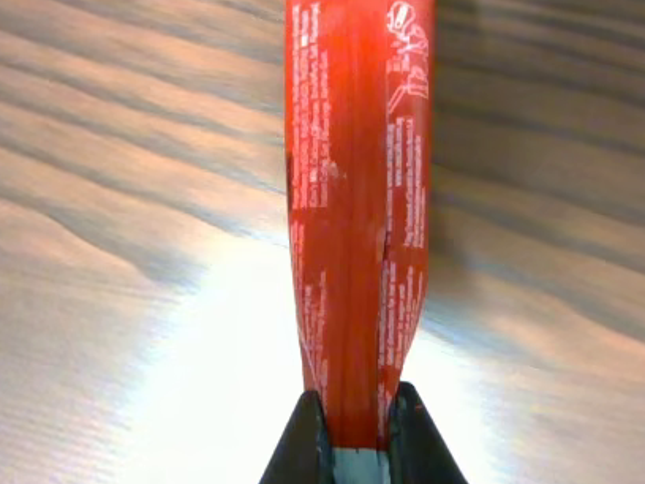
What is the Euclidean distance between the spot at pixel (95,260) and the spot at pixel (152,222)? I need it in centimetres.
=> about 2.2 centimeters
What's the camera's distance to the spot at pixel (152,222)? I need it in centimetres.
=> about 15.2 centimeters
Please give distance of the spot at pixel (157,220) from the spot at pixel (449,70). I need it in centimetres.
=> about 9.2 centimeters
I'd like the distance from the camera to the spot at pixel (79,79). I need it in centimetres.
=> about 14.9 centimeters
